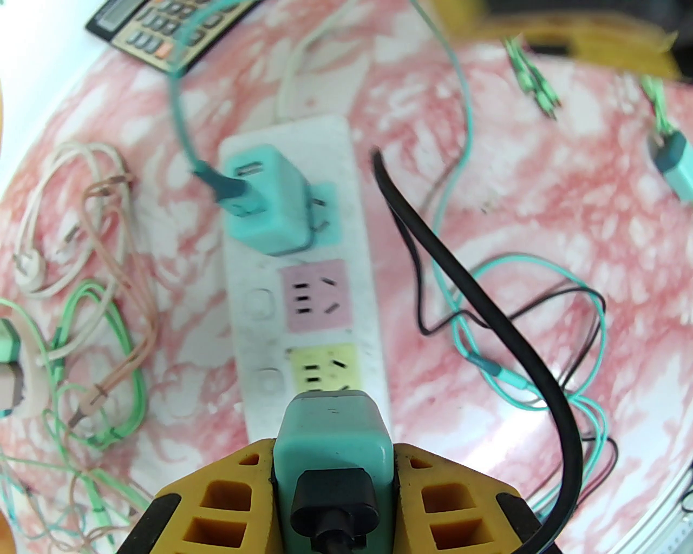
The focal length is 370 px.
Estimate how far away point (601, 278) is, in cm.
18.8
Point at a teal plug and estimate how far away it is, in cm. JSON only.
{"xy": [278, 229], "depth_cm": 14.6}
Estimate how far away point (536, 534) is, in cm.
4.4
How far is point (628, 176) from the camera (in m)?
0.19
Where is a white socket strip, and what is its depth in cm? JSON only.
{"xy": [316, 145], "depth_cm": 19.2}
